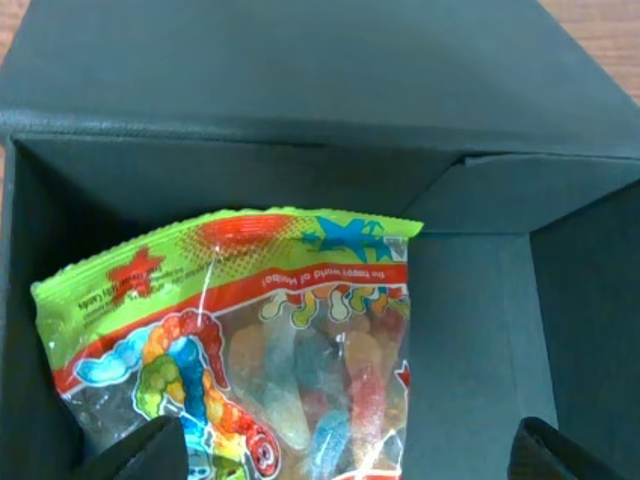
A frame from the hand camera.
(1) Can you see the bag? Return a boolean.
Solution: true
